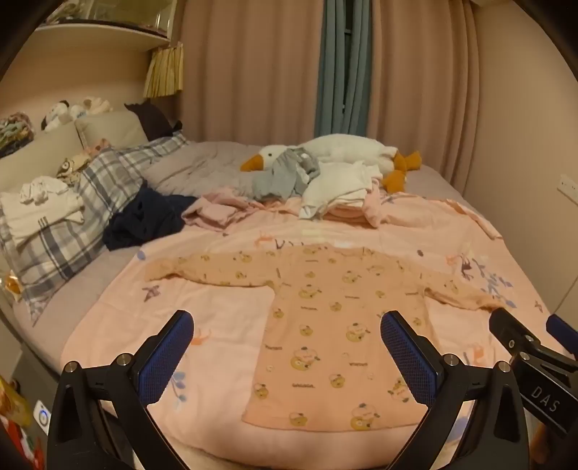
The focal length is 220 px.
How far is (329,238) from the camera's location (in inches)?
25.75

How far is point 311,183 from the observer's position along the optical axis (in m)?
0.775

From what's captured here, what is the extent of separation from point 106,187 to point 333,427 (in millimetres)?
925

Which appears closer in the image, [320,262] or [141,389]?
[141,389]

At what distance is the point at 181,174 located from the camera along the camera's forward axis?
0.880 meters

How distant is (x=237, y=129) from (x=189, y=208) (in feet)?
3.270

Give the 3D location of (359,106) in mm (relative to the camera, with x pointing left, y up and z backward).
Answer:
(-460, 919, -1177)

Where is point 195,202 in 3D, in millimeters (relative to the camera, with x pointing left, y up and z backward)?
(322, 161, -719)

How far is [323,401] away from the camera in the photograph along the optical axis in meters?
0.272

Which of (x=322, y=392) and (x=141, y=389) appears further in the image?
(x=322, y=392)

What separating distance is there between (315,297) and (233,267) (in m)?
0.211

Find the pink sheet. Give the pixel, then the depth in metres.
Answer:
[224, 325], 0.388 metres

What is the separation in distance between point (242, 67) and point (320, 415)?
5.664ft

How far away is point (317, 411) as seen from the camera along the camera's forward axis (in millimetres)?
259

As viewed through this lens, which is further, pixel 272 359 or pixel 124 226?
pixel 124 226

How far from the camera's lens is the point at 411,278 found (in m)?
0.509

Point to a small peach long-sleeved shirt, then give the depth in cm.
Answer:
[325,325], 39.7 cm

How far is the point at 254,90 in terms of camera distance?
1.216m

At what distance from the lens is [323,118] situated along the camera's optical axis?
1.275 meters
